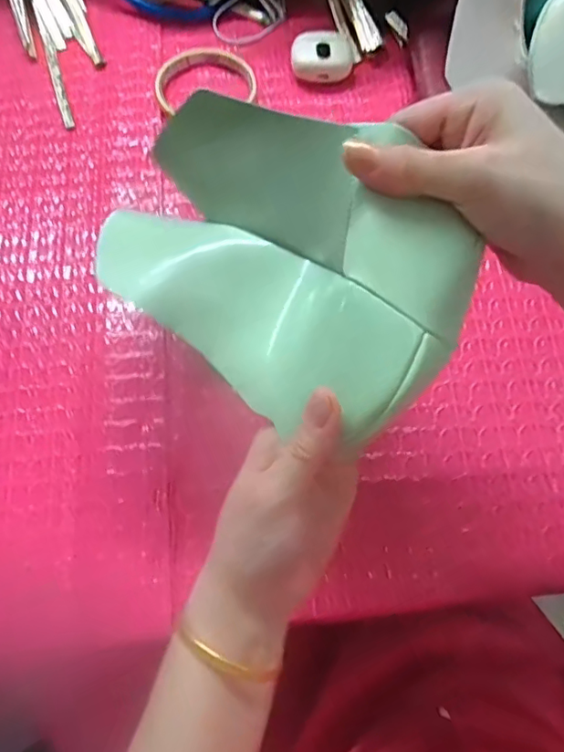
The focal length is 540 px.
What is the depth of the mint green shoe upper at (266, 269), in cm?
24.1
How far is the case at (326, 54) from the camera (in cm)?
46.8
